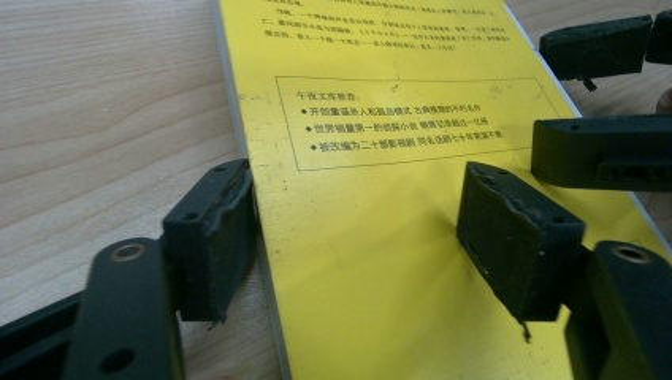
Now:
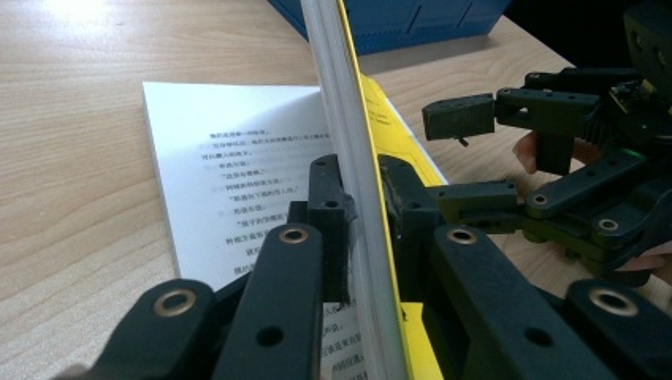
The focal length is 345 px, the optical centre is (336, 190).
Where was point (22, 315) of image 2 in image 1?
[86, 221]
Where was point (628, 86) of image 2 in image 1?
out of view
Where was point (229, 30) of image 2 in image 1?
out of view
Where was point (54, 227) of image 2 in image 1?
[117, 126]
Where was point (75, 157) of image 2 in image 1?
[139, 48]
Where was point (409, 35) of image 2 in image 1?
out of view
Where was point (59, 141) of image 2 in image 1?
[121, 28]
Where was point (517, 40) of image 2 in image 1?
out of view
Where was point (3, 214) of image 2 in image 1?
[65, 106]
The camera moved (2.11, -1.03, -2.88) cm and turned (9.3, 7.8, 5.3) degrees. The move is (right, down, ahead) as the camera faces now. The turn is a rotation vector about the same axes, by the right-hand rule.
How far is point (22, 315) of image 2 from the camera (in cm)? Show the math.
Same point in image 1: (86, 221)
Lens distortion: small
Without the rotation = (86, 221) rotated by (-9.3, -7.8, -5.3) degrees = (2, 316)
Shift in x = 2 - 22 = -20 px
Pixels from centre = 2 - 336 = -334 px
Depth = (focal length * move right - pixels from centre * move ahead) / shift = (345 * 2.11 - (-334) * (-2.88)) / (-20) = (727.95 - 961.92) / (-20) = -233.97 / (-20) = 11.7 cm
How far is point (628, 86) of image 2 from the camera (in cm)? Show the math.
Same point in image 1: out of view, so can't triangulate
Depth by eye ≈ 15.1 cm
